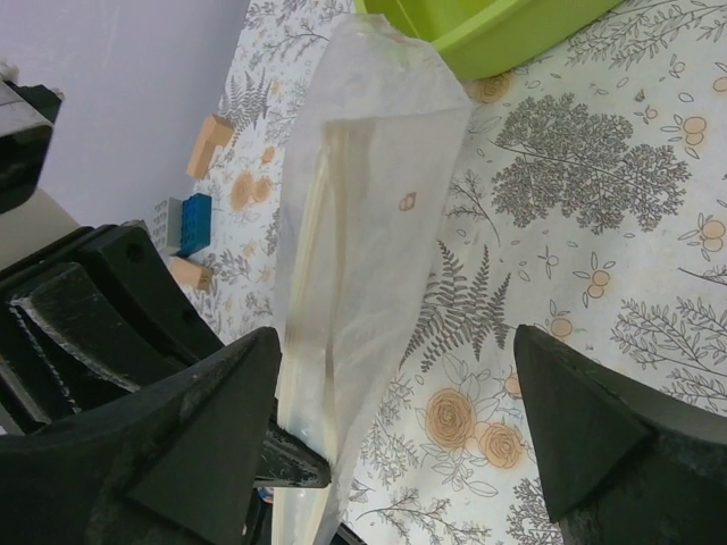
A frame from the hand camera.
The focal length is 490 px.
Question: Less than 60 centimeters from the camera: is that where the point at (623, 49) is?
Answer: yes

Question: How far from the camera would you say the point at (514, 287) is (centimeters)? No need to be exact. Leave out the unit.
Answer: 31

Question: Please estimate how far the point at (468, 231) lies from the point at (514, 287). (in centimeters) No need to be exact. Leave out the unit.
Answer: 6

